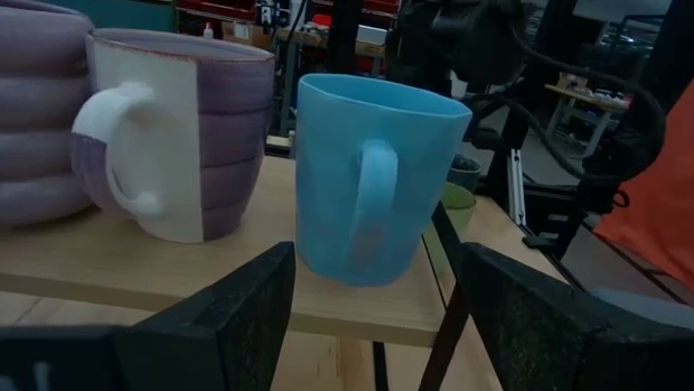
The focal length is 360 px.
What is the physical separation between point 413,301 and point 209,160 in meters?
0.13

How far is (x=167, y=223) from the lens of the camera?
19.1 centimetres

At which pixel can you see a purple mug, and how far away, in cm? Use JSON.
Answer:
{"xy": [183, 135], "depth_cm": 16.3}

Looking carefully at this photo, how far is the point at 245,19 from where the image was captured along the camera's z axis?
3.07 m

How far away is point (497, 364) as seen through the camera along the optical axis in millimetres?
86

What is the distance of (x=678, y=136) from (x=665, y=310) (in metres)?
2.13

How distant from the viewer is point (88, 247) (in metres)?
0.19

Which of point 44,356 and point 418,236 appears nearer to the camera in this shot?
point 44,356

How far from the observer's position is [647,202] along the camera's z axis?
2.45 metres

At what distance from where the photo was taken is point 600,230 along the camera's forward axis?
274.6cm

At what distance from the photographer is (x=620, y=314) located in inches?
2.51

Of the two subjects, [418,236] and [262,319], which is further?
[418,236]

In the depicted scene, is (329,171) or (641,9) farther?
(641,9)

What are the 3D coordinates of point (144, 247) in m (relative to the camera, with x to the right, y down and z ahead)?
(-0.108, 0.028, 0.194)

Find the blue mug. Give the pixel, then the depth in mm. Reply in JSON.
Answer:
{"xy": [372, 177], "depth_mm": 136}

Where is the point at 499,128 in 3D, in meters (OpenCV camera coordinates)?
(0.294, -0.129, 0.692)

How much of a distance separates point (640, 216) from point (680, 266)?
0.39 meters

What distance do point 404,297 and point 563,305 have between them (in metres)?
0.13

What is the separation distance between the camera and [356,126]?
0.15 metres
